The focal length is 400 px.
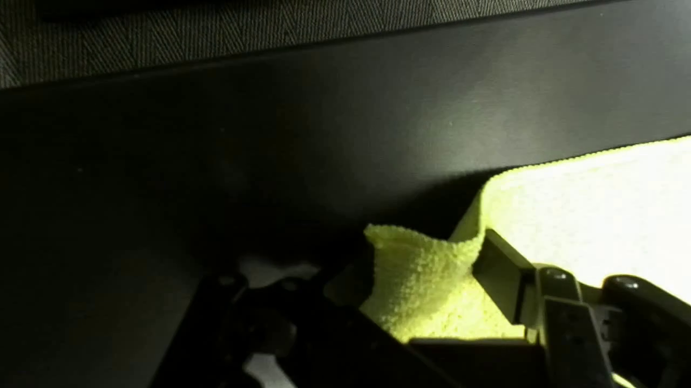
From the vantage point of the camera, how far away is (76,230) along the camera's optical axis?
129 millimetres

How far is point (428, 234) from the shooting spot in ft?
0.54

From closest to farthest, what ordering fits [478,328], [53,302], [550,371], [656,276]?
1. [550,371]
2. [53,302]
3. [478,328]
4. [656,276]

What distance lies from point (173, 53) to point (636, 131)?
831mm

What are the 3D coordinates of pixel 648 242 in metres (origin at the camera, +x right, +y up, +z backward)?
(0.144, -0.022, -0.189)

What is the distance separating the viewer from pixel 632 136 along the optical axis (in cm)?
17.8

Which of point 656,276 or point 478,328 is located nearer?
point 478,328

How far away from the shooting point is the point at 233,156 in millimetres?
136

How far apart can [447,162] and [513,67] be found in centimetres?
4.4

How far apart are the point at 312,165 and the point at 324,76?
0.03 m

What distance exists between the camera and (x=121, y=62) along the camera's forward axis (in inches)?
30.85

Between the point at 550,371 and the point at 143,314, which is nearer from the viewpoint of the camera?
the point at 550,371

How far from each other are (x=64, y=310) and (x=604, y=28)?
22.8cm

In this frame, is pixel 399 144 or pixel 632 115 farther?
pixel 632 115

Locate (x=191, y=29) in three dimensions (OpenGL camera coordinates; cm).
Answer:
(-31.3, 33.6, -79.7)

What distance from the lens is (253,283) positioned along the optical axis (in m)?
0.15

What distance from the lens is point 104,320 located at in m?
0.14

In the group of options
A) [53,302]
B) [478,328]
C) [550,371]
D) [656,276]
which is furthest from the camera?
[656,276]

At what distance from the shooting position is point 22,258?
12.7cm

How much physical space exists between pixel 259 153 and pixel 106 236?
0.188 ft

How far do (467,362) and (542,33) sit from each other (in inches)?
5.08

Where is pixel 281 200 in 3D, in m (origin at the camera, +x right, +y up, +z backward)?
(-0.024, -0.002, -0.144)

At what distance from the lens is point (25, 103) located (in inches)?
4.60
